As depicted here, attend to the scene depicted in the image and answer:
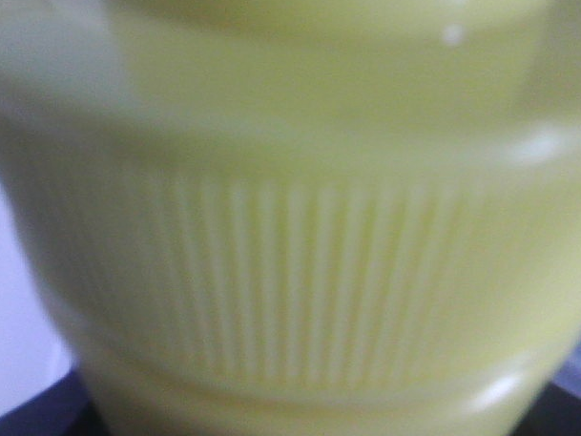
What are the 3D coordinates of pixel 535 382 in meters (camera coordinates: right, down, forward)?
(0.032, 0.022, 0.063)

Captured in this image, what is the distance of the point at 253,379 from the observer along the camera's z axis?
107 millimetres

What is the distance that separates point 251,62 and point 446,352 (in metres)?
0.178

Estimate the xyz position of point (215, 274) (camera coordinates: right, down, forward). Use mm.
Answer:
(-18, 13, 110)

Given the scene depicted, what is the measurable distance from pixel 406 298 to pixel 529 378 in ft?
0.147

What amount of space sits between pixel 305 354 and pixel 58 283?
0.071 m

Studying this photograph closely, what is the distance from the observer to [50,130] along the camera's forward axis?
5.25 inches

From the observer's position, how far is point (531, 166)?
263mm

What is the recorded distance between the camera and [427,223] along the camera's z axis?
0.124 metres

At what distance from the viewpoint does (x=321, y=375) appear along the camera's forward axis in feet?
0.338

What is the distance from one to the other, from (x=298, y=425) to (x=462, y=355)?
37 mm

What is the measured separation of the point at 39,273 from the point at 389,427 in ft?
0.390

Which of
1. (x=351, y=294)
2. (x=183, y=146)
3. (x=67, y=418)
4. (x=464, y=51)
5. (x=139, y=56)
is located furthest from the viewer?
(x=464, y=51)

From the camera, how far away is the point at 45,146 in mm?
133

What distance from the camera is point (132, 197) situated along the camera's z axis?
0.119m

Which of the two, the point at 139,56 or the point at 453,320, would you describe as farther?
the point at 139,56

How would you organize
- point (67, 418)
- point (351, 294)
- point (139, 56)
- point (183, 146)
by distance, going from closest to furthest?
point (67, 418) → point (351, 294) → point (183, 146) → point (139, 56)

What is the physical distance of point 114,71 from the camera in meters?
0.189

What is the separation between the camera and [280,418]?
0.077 metres

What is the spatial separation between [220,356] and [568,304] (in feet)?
0.421

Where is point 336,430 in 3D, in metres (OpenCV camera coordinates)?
(0.008, 0.039, 0.088)

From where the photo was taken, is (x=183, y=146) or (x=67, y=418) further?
(x=183, y=146)
